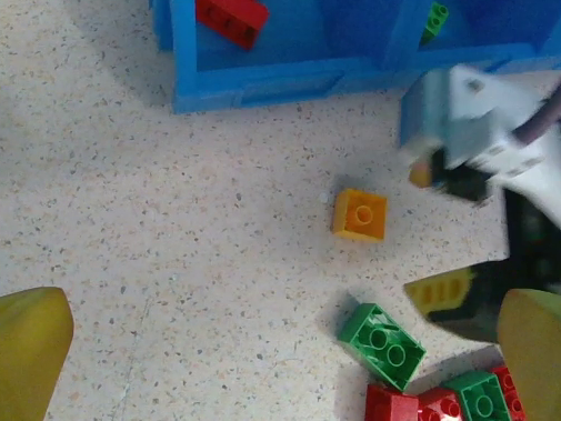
1. Compute the distance along the gripper's forward axis from the finger tips to the blue tray at (288, 86).
(a) 417 mm (b) 212 mm
(b)
